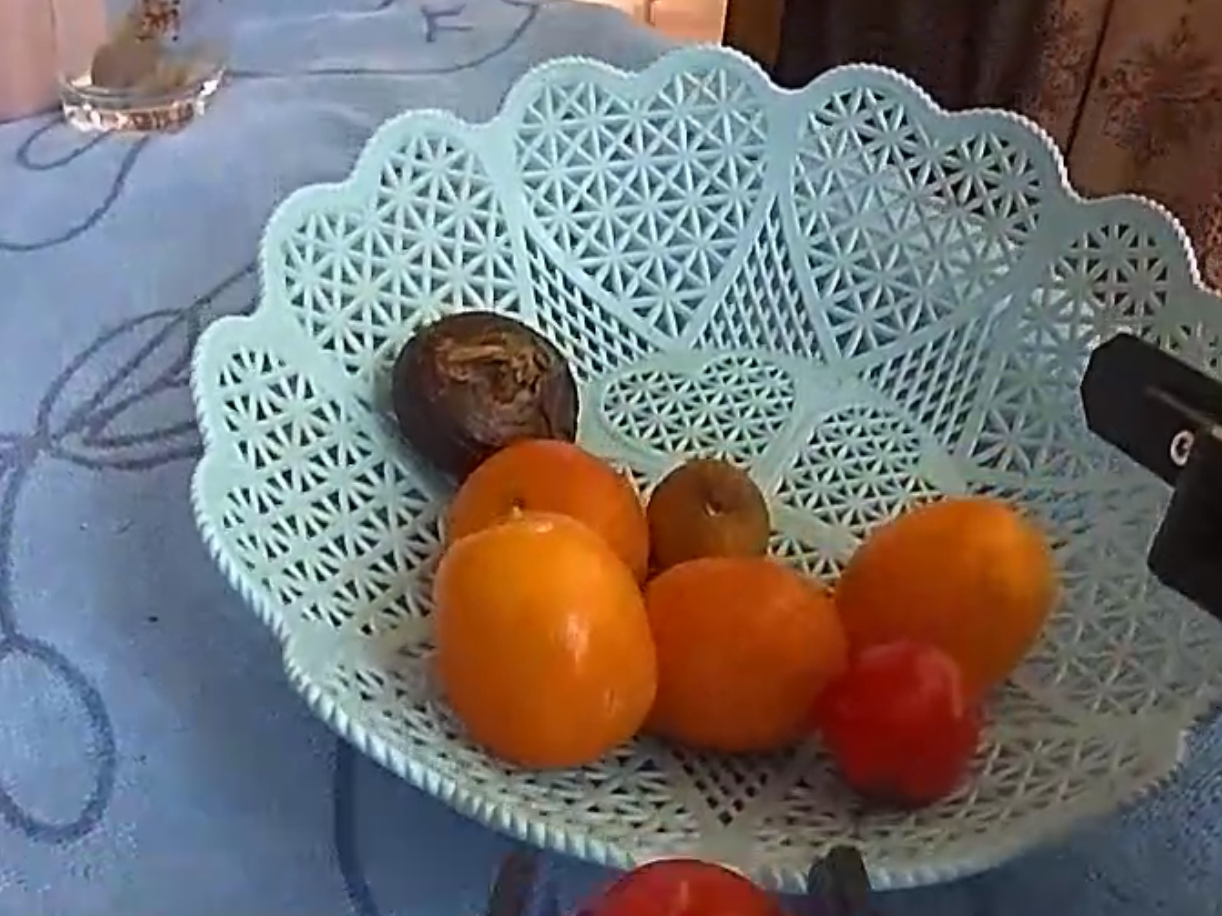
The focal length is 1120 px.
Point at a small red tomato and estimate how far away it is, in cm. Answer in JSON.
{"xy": [898, 722], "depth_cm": 17.5}
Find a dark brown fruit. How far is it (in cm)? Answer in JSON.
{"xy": [485, 394], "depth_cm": 22.1}
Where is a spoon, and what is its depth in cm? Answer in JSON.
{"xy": [142, 26], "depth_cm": 31.6}
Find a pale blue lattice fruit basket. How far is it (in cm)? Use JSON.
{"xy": [876, 217], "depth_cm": 27.1}
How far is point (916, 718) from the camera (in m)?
0.17
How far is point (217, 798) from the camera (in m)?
0.19
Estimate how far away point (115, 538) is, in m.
0.22
